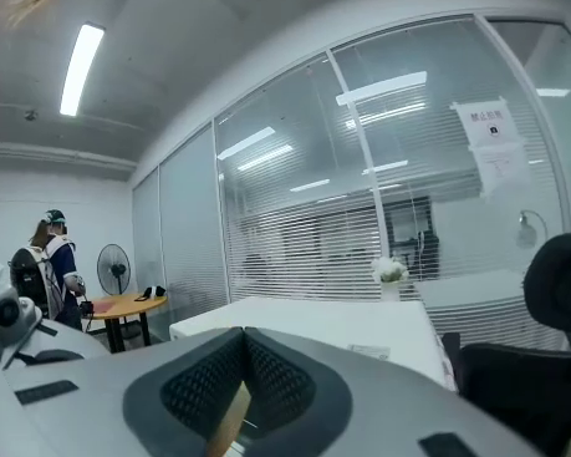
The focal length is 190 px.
**Question:** What's the camera's distance to the spot at pixel (82, 226)?
**Answer:** 1.83 meters

**Question:** How far is the spot at pixel (134, 240) located from the spot at pixel (172, 70)?
**Answer:** 2.57 meters

**Question:** For this image, determine the depth of the spot at pixel (357, 240).
**Answer:** 0.96 meters

**Question:** How far away does the spot at pixel (172, 70) sit from the point where this was shot?
**Answer:** 1.77 meters

**Question:** I'd like the distance from the camera to the spot at pixel (266, 69).
**Answer:** 1.25 meters

